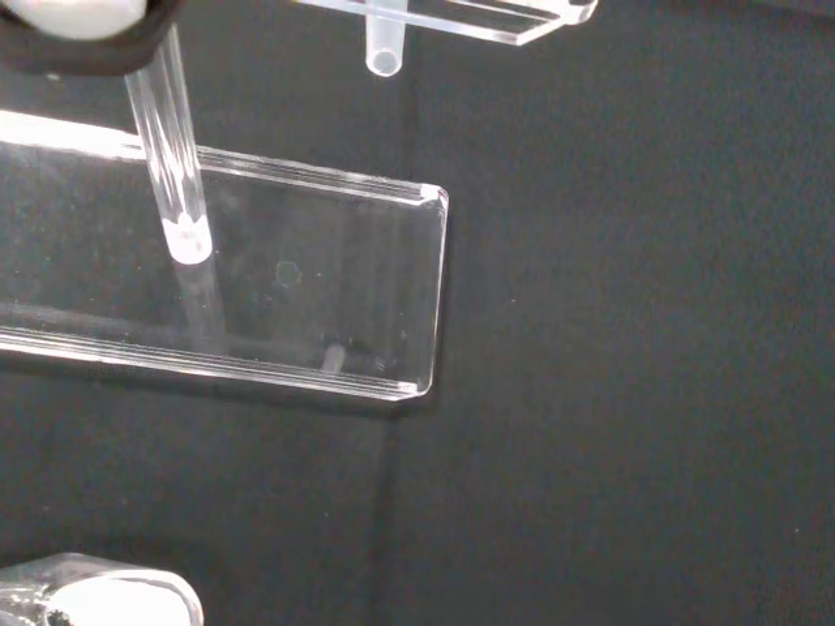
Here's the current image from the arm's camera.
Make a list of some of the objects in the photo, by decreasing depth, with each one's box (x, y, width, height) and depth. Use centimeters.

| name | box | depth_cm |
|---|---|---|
| clear plastic tray | [0, 111, 448, 289] | 32.1 |
| translucent plastic tube | [0, 554, 204, 72] | 24.5 |
| translucent plastic tube | [125, 26, 88, 239] | 22.3 |
| translucent plastic tube | [365, 0, 43, 77] | 21.5 |

